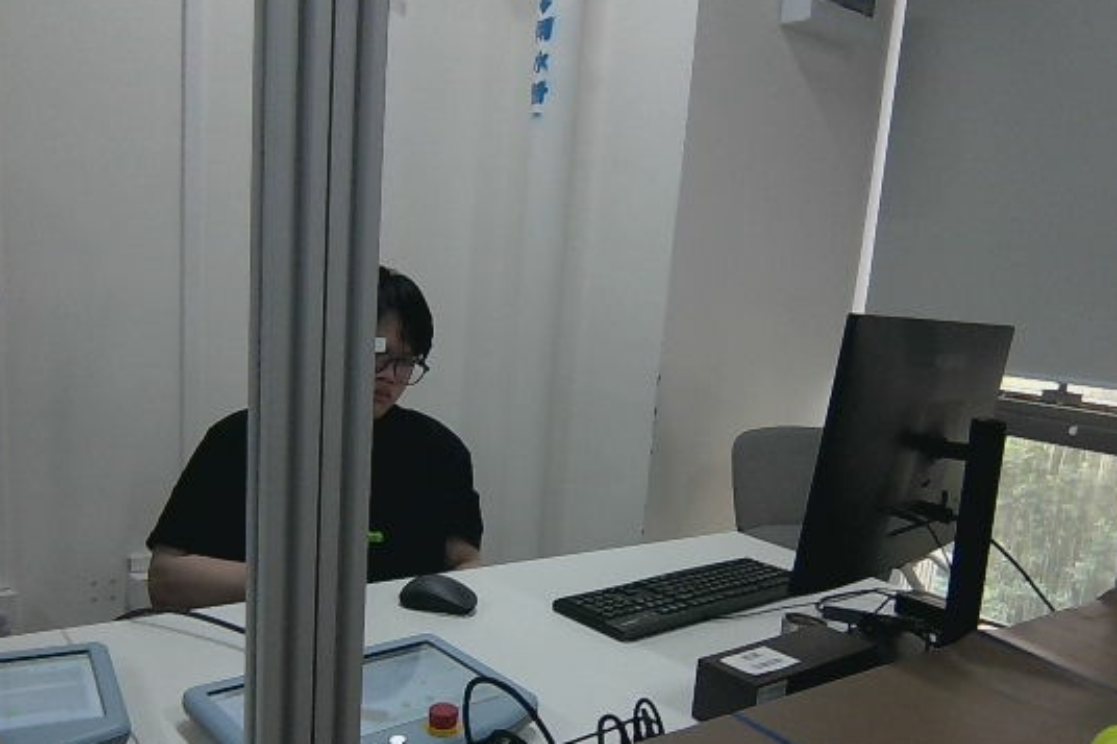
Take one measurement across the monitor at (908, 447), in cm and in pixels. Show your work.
True span ≈ 31.7 cm
Opposite edges: (888, 574), (930, 319)
Apparent span = sqrt((930 - 888)^2 + (574 - 319)^2) = 258 px
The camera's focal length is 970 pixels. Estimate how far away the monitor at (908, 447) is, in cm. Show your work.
Distance = focal length * true span / apparent span = 970 * 31.7 / 258 = 119.2 cm
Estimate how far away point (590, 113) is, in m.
2.52
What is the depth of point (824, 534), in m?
1.05
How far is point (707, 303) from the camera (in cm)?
249.2
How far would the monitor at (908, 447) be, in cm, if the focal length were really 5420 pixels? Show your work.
Distance = focal length * true span / apparent span = 5420 * 31.7 / 258 = 665.9 cm
